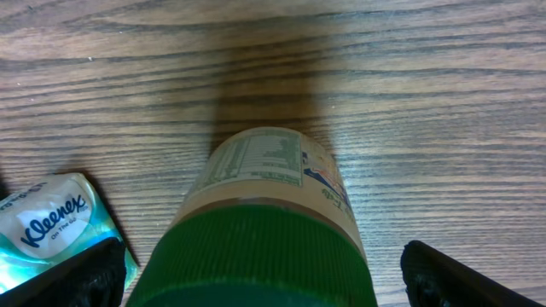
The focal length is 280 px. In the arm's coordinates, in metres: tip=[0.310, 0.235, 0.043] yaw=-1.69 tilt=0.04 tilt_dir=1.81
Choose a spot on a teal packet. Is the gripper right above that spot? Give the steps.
Teal packet: pixel (55, 220)
Spot straight below the gripper: (274, 179)
Gap right in the picture: about -0.097 m
Gap up in the picture: about -0.009 m
Picture right, in the arm's axes = (cos(yaw), sin(yaw)) = (cos(-1.69), sin(-1.69)) = (-0.119, -0.993)
Picture up, in the arm's axes = (-sin(yaw), cos(yaw)) = (0.993, -0.119)
Move = gap right * picture right + gap up * picture up = -0.097 * (-0.119, -0.993) + (-0.009) * (0.993, -0.119) = (0.003, 0.097) m
Target = tip + move = (0.310, 0.235) + (0.003, 0.097) = (0.313, 0.332) m
Distance to move = sqrt(0.003^2 + 0.097^2) = 0.097 m
Lined up (within 0.02 m)? 0.097 >= 0.02, so no
